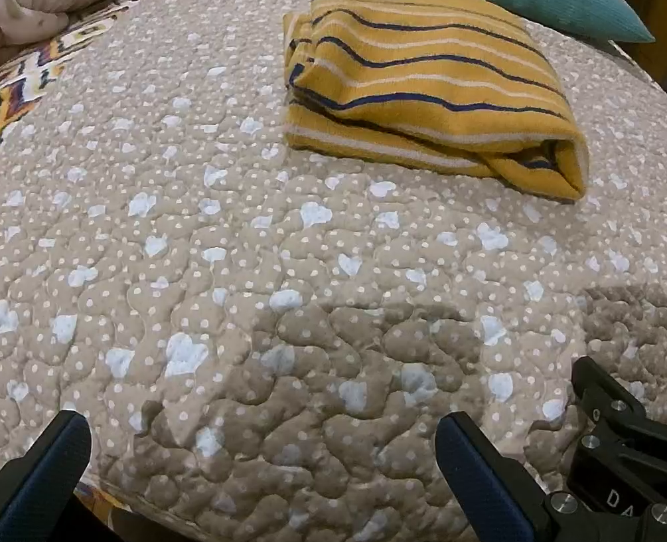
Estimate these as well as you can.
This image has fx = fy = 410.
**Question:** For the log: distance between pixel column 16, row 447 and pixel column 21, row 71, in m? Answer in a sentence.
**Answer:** In the real scene, pixel column 16, row 447 and pixel column 21, row 71 are separated by 0.45 m, point to point.

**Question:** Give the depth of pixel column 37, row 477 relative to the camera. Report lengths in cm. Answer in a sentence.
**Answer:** Along the camera's viewing axis, pixel column 37, row 477 is 7 cm out.

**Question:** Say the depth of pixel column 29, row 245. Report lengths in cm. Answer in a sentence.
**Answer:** The camera sees pixel column 29, row 245 at a depth of 18 cm.

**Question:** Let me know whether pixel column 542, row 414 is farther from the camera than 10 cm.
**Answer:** yes

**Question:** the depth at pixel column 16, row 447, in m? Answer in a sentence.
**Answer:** Along the camera's viewing axis, pixel column 16, row 447 is 0.13 m out.

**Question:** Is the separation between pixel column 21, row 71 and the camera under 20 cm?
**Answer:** no

